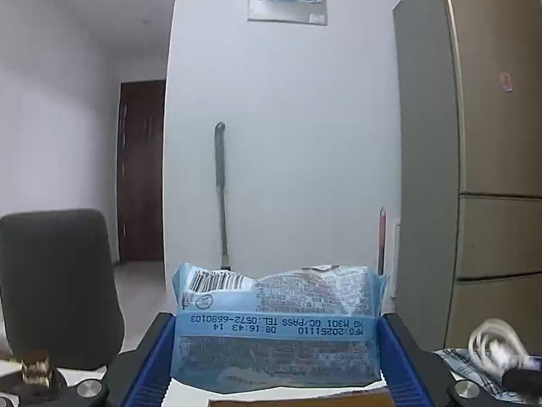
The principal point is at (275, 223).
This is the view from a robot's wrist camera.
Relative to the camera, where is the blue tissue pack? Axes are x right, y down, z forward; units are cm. [0.7, 3.1, 10.6]
